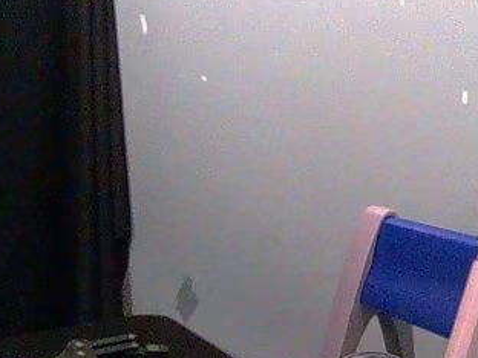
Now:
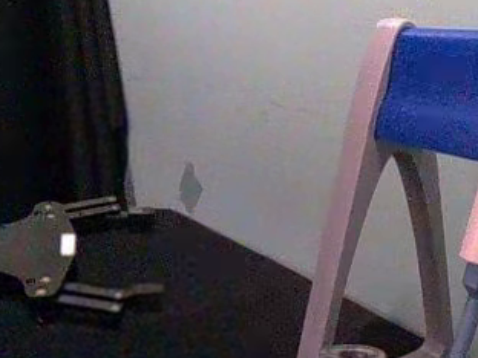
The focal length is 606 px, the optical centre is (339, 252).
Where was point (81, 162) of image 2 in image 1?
[85, 267]
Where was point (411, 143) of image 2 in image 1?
[391, 312]
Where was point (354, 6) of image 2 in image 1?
[346, 169]
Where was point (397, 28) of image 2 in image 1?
[382, 215]
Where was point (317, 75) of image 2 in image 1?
[311, 219]
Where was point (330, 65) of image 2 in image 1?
[323, 212]
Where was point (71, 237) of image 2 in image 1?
out of view
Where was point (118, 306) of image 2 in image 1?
out of view
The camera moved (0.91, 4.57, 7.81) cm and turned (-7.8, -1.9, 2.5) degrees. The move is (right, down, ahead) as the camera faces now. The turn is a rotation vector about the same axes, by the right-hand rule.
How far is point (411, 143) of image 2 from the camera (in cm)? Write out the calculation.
Same point in image 1: (391, 312)
Lens distortion: small
Without the rotation = (391, 312) rotated by (7.8, 1.9, -2.5) degrees = (412, 227)
Disparity in y = 227 - 143 = 84 px
Pixels from centre = 227 - 252 = -25 px
Depth = (focal length * move down - pixels from centre * move ahead) / disparity = (606 * 4.57 - (-25) * 7.81) / 84 = (2769.42 - (-195.25)) / 84 = 2964.67 / 84 = 35.3 cm
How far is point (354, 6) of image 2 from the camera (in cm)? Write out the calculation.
Same point in image 1: (346, 169)
Lens distortion: small
Without the rotation = (346, 169) rotated by (7.8, 1.9, -2.5) degrees = (361, 82)
Disparity in y = 82 - 6 = 76 px
Pixels from centre = 82 - 252 = -170 px
Depth = (focal length * move down - pixels from centre * move ahead) / disparity = (606 * 4.57 - (-170) * 7.81) / 76 = (2769.42 - (-1327.7)) / 76 = 4097.12 / 76 = 53.9 cm
